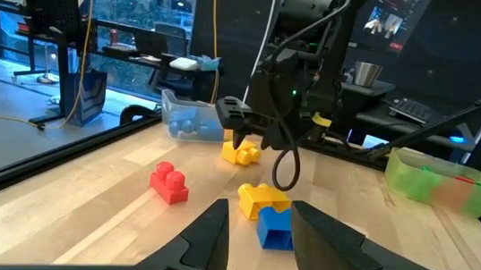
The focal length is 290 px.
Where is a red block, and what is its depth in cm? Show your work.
Pixel: (167, 179)
Endpoints: (156, 169), (186, 199)
Span in pixels = √((186 - 156)² + (199 - 169)²) = 42 px
True span ≈ 6.6 cm
Depth = focal length · true span / span in pixels = 290 · 6.6 / 42 = 45.6 cm
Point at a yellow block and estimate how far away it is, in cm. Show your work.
Pixel: (244, 156)
Endpoints: (221, 152), (260, 152)
Span in pixels = 260 - 221 = 39 px
True span ≈ 7.9 cm
Depth = focal length · true span / span in pixels = 290 · 7.9 / 39 = 58.7 cm
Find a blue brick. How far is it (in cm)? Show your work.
Pixel: (274, 223)
Endpoints: (274, 209), (274, 248)
Span in pixels = 248 - 209 = 39 px
True span ≈ 5.1 cm
Depth = focal length · true span / span in pixels = 290 · 5.1 / 39 = 37.9 cm
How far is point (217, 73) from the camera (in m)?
2.402
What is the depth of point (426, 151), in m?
0.899
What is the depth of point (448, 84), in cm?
279.6
